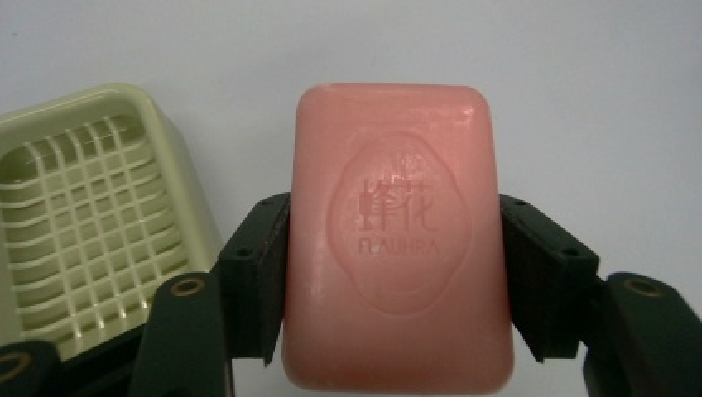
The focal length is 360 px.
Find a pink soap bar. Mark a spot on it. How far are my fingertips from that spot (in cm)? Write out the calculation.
Where the fingertips would meet: at (381, 222), depth ~ 11.4 cm
Pink soap bar: at (398, 328), depth ~ 7.7 cm
Ahead = object depth - fingertip depth = 7.7 - 11.4 = -3.7 cm
Right of the fingertips ~ 0.0 cm
Down from the fingertips ~ 2.0 cm
Total distance = sqrt(ahead**2 + right**2 + down**2) = sqrt((-3.7)**2 + 0.0**2 + 2.0**2) = 4.2 cm
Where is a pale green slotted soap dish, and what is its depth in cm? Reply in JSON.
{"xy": [108, 227], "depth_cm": 16.2}
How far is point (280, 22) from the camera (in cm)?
22.8
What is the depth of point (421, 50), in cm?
22.8
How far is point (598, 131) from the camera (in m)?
0.214
